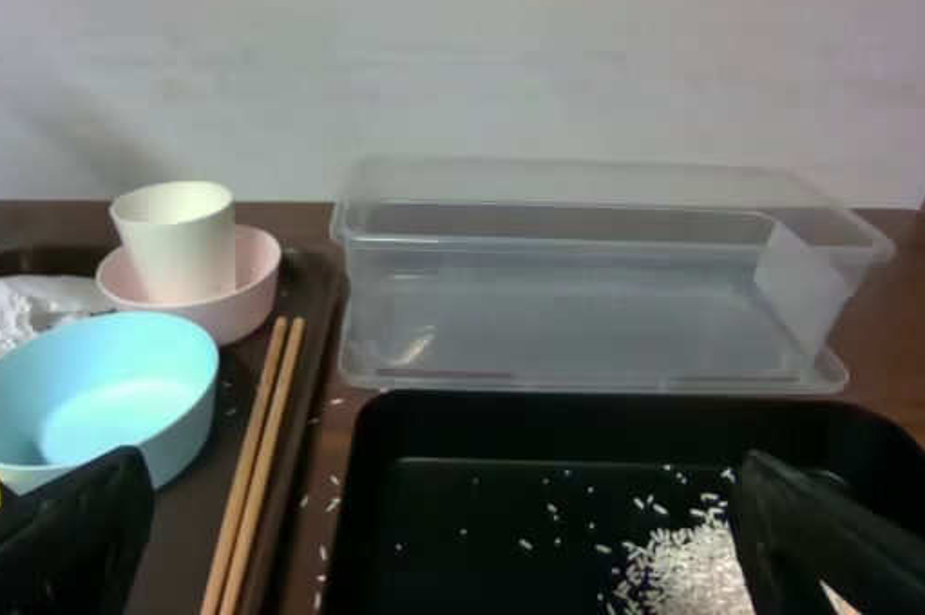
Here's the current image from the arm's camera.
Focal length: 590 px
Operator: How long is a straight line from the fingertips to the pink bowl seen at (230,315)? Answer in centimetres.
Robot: About 31.5 cm from the pink bowl seen at (230,315).
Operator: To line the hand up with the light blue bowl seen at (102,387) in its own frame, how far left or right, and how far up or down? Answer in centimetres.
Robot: To line the gripper up with the light blue bowl seen at (102,387) in its own frame, it should move 19.5 cm to the left and 12.5 cm down.
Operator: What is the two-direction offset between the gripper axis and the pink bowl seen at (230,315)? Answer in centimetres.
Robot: In the tool frame, pointing the fingers straight at the pink bowl seen at (230,315) calls for a shift of 13.3 cm to the left and 10.4 cm down.
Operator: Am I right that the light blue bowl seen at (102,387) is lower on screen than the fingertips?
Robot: No.
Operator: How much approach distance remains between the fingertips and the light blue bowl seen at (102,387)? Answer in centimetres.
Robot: Approx. 21.3 cm.
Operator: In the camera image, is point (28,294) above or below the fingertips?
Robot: In the camera image, point (28,294) is above the fingertips.
